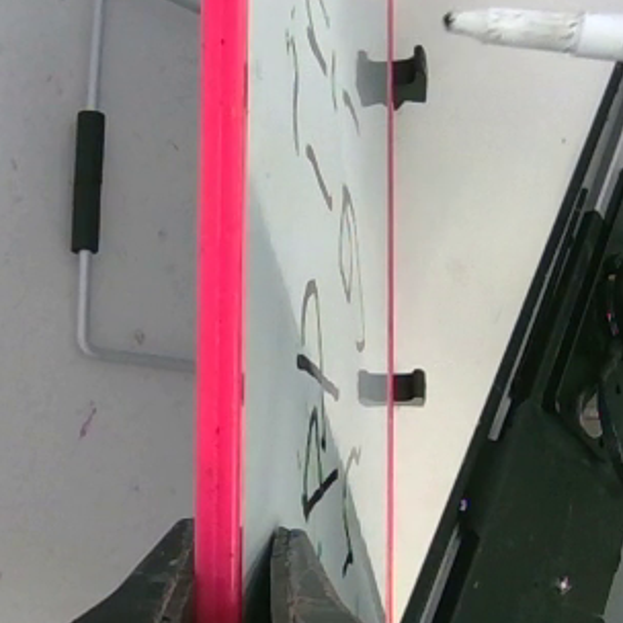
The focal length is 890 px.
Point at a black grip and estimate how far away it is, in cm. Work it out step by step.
Position in the image: (91, 119)
Edge pixels: (84, 249), (91, 112)
Apparent size = √((91 − 84)² + (249 − 112)²) = 137 px
True size ≈ 5.3 cm
Distance = focal length × true size / apparent size = 890 × 5.3 / 137 = 34.4 cm
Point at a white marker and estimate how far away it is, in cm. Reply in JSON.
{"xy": [591, 33], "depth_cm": 19.8}
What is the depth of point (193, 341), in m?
0.366
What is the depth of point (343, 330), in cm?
21.5
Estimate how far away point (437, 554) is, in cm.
46.6
